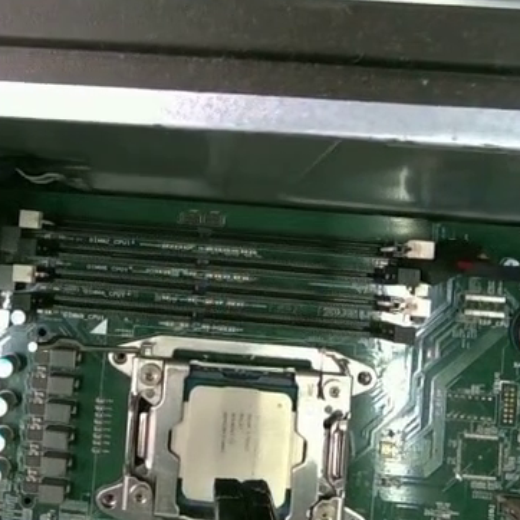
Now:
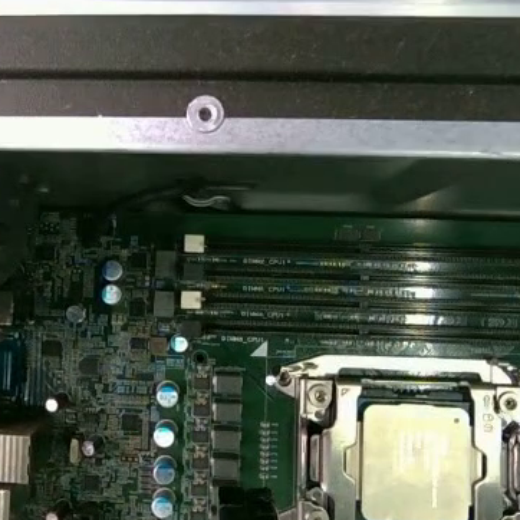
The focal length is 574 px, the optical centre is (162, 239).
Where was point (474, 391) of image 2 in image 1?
[299, 377]
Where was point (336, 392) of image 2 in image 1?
[165, 372]
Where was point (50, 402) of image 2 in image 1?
out of view
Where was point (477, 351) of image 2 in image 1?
[310, 339]
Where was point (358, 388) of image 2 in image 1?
[186, 369]
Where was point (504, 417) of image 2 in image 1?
[328, 404]
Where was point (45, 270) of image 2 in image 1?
out of view
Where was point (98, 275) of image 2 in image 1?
out of view
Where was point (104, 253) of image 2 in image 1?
out of view
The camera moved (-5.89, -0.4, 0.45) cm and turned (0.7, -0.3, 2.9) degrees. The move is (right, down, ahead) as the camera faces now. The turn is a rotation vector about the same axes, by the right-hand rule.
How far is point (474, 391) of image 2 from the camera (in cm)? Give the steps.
Same point in image 1: (299, 377)
Lens distortion: small
With the camera's turn undone = (299, 377) rotated by (-0.7, 0.3, -2.9) degrees = (310, 377)
Shift in x = 310 - 474 = -164 px
Pixels from centre = 310 - 162 = 148 px
Depth = (focal length * move right - pixels from centre * move ahead) / shift = (574 * (-5.89) - 148 * 0.45) / (-164) = (-3380.86 - 66.6) / (-164) = -3447.46 / (-164) = 21.0 cm
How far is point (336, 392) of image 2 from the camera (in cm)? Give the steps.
Same point in image 1: (165, 372)
Lens distortion: small
With the camera's turn undone = (165, 372) rotated by (-0.7, 0.3, -2.9) degrees = (175, 379)
Shift in x = 175 - 336 = -161 px
Pixels from centre = 175 - 162 = 13 px
Depth = (focal length * move right - pixels from centre * move ahead) / shift = (574 * (-5.89) - 13 * 0.45) / (-161) = (-3380.86 - 5.85) / (-161) = -3386.71 / (-161) = 21.0 cm
